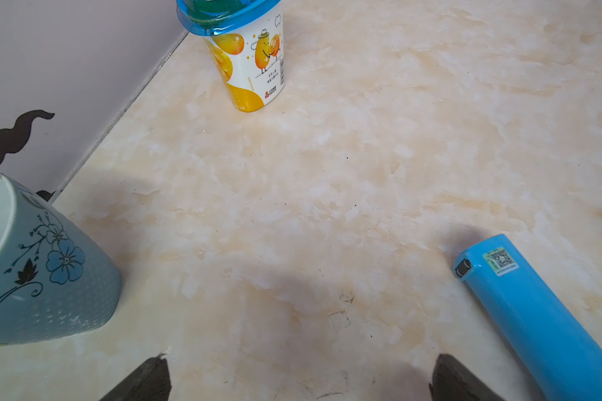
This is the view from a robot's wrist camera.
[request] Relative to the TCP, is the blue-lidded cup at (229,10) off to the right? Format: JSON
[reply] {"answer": false}
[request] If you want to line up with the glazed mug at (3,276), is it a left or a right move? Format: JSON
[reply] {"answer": "left"}
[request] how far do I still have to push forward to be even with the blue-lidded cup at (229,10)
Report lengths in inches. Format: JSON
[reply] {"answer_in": 7.5}
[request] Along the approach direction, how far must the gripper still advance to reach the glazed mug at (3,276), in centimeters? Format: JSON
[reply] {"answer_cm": 4.0}
